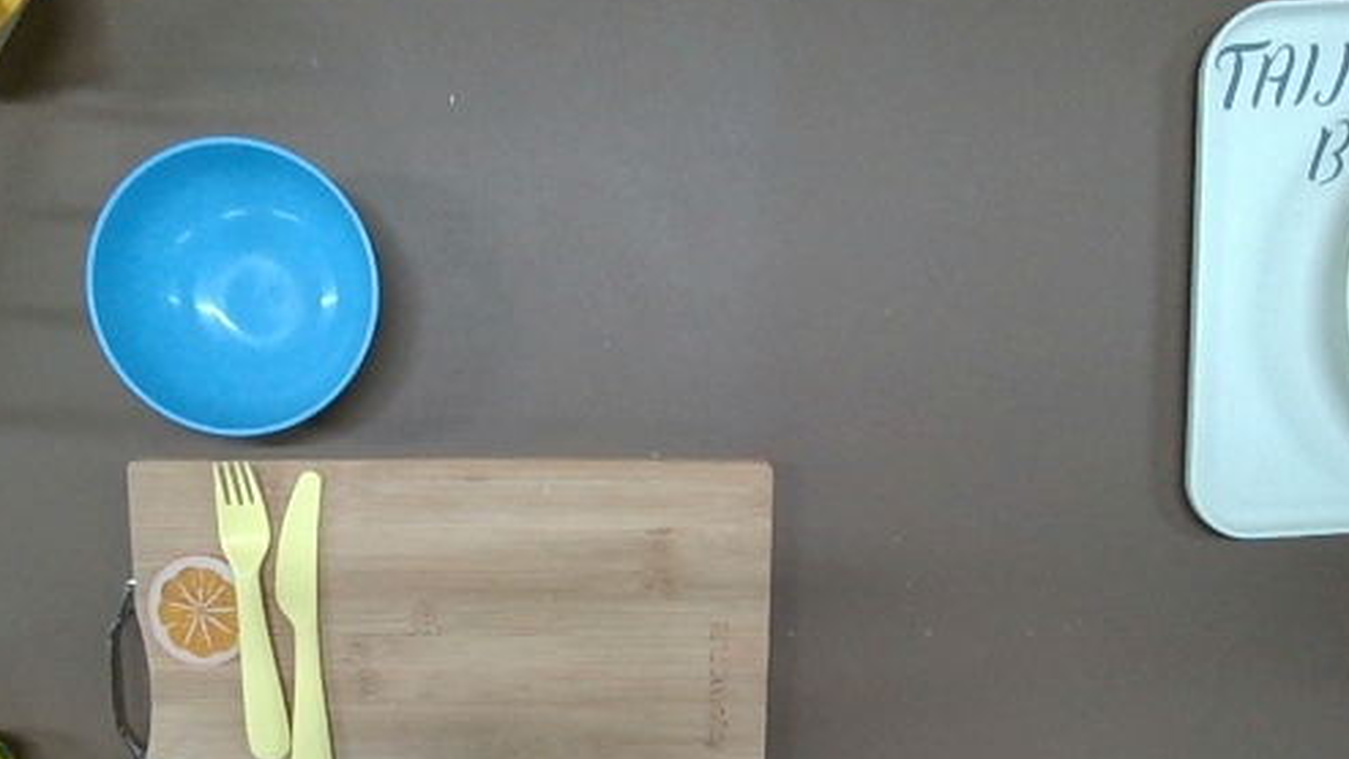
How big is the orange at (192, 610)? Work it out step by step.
Physical span ≈ 5.4 cm
Opposite edges: (192, 558), (192, 662)
Span in the image = 662 - 558 = 104 px
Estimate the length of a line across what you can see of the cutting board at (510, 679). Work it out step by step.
Physical span ≈ 32.1 cm
Opposite edges: (151, 679), (765, 679)
Span in the image = 765 - 151 = 614 px
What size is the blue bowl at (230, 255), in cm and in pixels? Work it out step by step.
Physical span ≈ 13.1 cm
Opposite edges: (125, 180), (338, 392)
Span in the image = sqrt((338 - 125)^2 + (392 - 180)^2) = 301 px
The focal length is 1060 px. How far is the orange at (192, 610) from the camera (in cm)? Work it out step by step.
Distance from the camera = focal length * physical span / span in the image = 1060 * 5.4 / 104 = 55.0 cm
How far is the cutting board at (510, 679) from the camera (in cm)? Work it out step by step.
Distance from the camera = focal length * physical span / span in the image = 1060 * 32.1 / 614 = 55.4 cm
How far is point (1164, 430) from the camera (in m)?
0.549
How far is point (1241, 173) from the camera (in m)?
0.528
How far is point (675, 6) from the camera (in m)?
0.514
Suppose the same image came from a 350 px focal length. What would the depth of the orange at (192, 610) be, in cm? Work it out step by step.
Distance from the camera = focal length * physical span / span in the image = 350 * 5.4 / 104 = 18.2 cm
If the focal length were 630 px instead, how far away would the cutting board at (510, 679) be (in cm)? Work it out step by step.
Distance from the camera = focal length * physical span / span in the image = 630 * 32.1 / 614 = 32.9 cm
